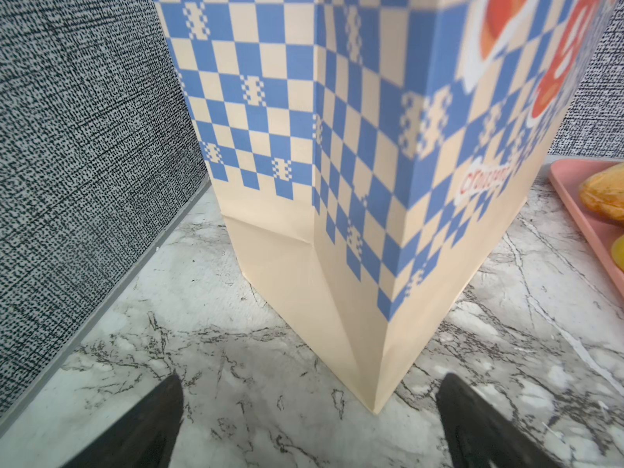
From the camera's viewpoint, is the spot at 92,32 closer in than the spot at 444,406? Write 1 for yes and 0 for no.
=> 0
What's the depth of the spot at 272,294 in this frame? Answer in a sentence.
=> The distance from the camera to the spot at 272,294 comes out to 19.8 cm.
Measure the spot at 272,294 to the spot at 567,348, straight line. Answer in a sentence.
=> From the spot at 272,294 to the spot at 567,348 it is 20.5 cm.
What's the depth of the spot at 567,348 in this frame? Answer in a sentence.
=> The distance from the camera to the spot at 567,348 is 17.9 cm.
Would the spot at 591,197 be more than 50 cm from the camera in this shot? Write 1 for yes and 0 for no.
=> 0
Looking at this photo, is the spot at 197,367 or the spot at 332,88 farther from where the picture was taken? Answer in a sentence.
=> Checking the spot at 197,367 against the spot at 332,88, the farther from the camera turns out to be the spot at 197,367.
